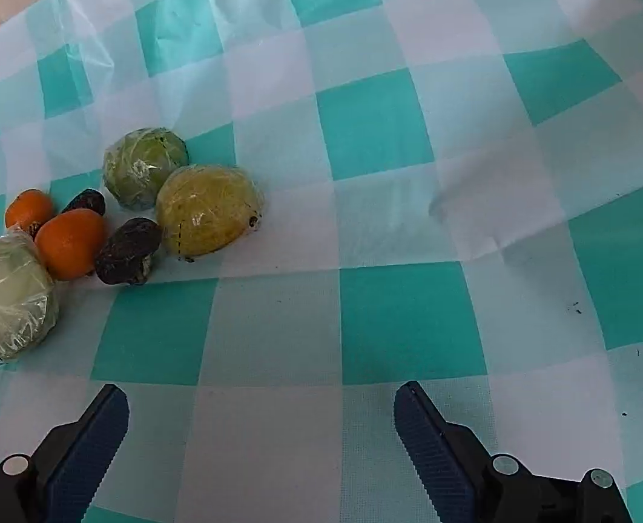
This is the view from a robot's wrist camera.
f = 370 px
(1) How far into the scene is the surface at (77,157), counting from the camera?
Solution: roughly 24.8 centimeters
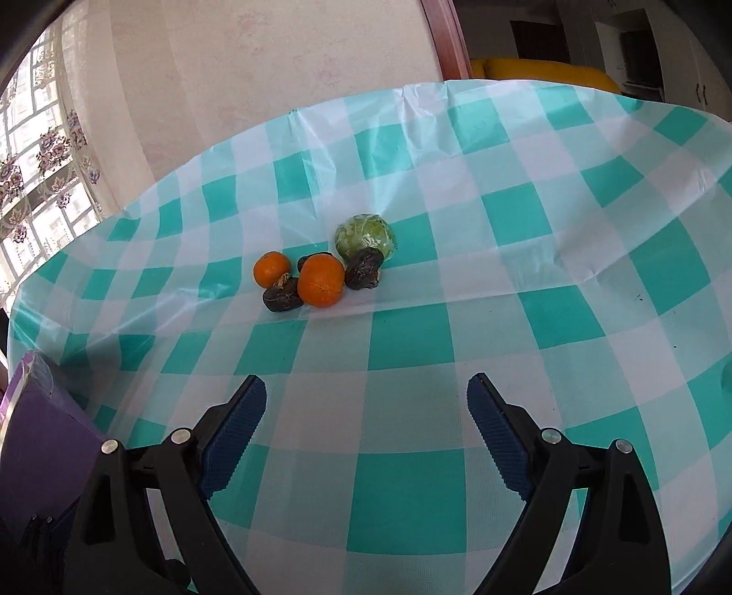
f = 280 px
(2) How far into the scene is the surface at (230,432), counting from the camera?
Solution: roughly 7.7 centimeters
